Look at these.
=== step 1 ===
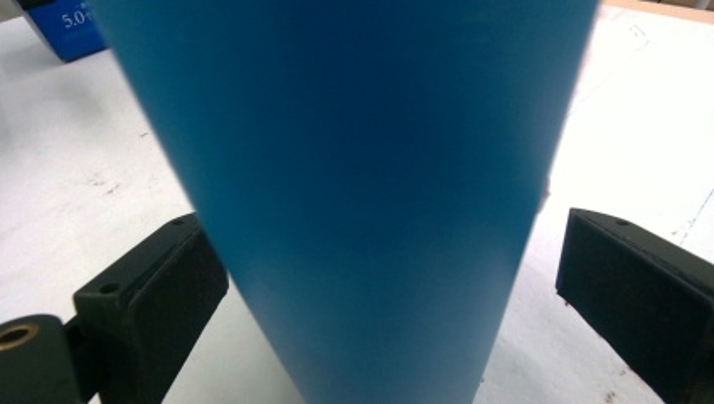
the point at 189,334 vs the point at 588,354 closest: the point at 189,334
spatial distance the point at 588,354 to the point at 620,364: 9 millimeters
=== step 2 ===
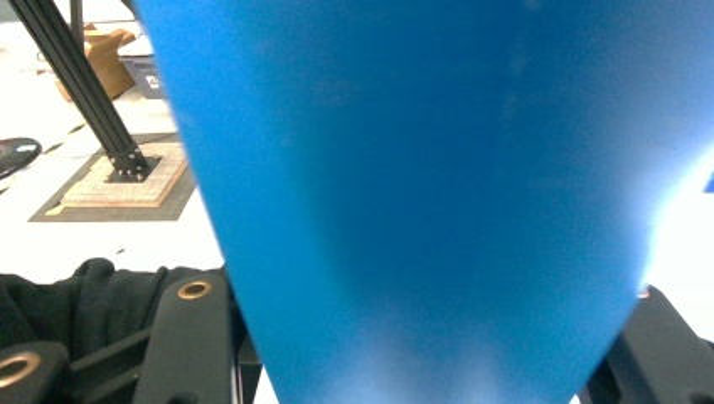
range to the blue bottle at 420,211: 45 millimeters
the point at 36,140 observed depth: 1918 millimeters
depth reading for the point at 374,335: 59 millimeters
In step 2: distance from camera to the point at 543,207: 44 millimeters
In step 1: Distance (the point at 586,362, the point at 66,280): 207 millimeters
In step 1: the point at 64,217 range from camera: 188 millimeters
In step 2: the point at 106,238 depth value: 1329 millimeters
